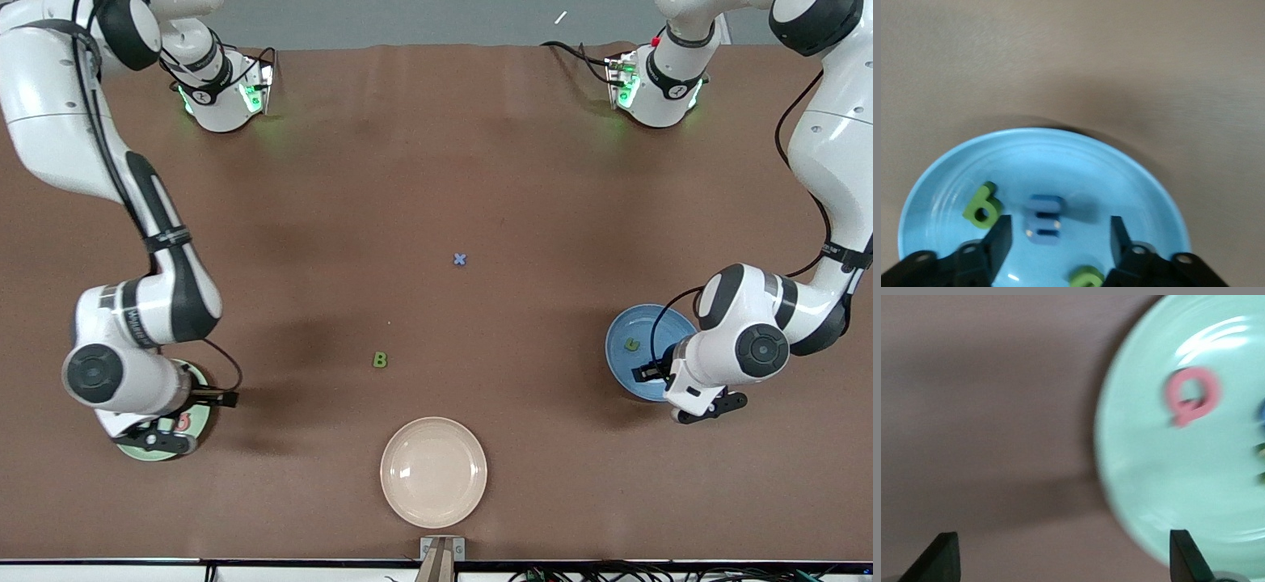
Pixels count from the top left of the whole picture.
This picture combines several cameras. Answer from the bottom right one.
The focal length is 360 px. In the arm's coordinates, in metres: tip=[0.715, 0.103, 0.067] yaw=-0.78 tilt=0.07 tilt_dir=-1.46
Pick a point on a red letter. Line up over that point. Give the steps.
Red letter: at (1193, 394)
Spot straight below the gripper: (1064, 483)
Offset right in the picture: about 0.080 m
Offset up in the picture: about 0.057 m
Picture right, in the arm's axes = (cos(yaw), sin(yaw)) = (cos(-0.78), sin(-0.78)) = (0.711, -0.703)
Picture up, in the arm's axes = (-sin(yaw), cos(yaw)) = (0.703, 0.711)
Move = offset right * picture right + offset up * picture up = 0.080 * (0.711, -0.703) + 0.057 * (0.703, 0.711) = (0.097, -0.016) m
Target = tip + move = (0.715, 0.103) + (0.097, -0.016) = (0.812, 0.087) m
Length of the move = sqrt(0.097^2 + (-0.016)^2) = 0.098 m
Lined up before moving (within 0.02 m)? 0.098 >= 0.02, so no
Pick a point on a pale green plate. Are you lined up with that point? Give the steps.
Pale green plate: at (1252, 322)
Spot straight below the gripper: (1064, 483)
Offset right in the picture: about 0.113 m
Offset up in the picture: about 0.101 m
Picture right, in the arm's axes = (cos(yaw), sin(yaw)) = (cos(-0.78), sin(-0.78)) = (0.711, -0.703)
Picture up, in the arm's axes = (-sin(yaw), cos(yaw)) = (0.703, 0.711)
Move = offset right * picture right + offset up * picture up = 0.113 * (0.711, -0.703) + 0.101 * (0.703, 0.711) = (0.151, -0.008) m
Target = tip + move = (0.715, 0.103) + (0.151, -0.008) = (0.866, 0.095) m
Length of the move = sqrt(0.151^2 + (-0.008)^2) = 0.151 m
Lined up (within 0.02 m)? 0.151 >= 0.02, so no
